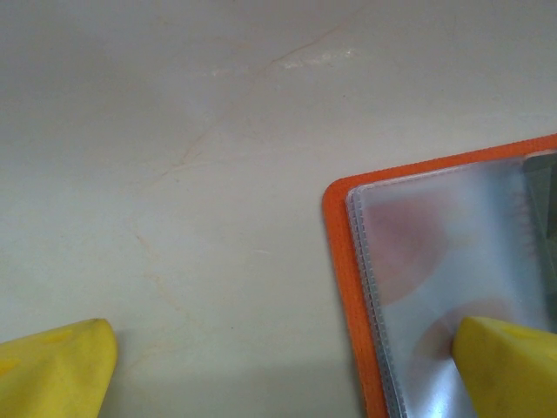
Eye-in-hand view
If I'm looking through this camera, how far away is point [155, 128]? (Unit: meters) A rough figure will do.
about 0.10 m

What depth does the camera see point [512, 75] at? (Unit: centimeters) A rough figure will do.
about 10 cm

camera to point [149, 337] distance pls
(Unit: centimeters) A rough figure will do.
about 10 cm

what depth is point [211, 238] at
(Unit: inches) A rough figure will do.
about 4 in

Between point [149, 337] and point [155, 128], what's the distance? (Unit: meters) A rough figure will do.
about 0.06 m

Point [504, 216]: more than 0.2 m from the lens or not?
no

